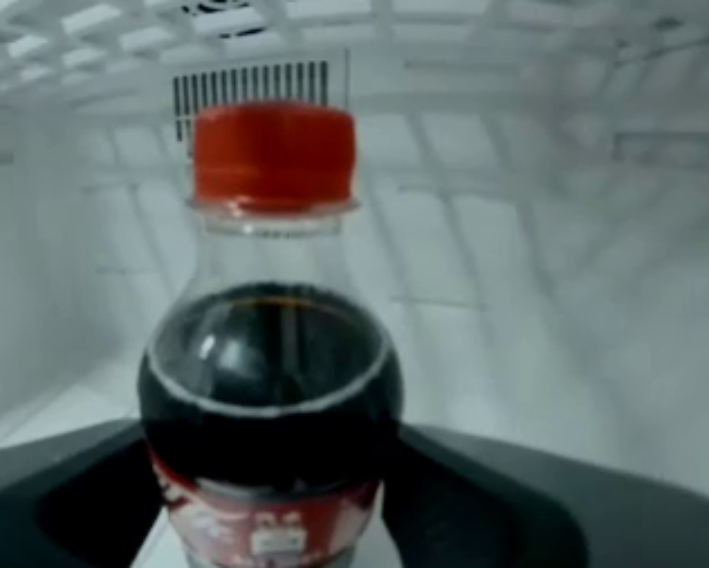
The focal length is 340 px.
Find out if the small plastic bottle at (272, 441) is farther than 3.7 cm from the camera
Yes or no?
Yes
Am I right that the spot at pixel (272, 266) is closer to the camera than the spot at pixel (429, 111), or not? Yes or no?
Yes
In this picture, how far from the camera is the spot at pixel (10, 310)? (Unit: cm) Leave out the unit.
15.6
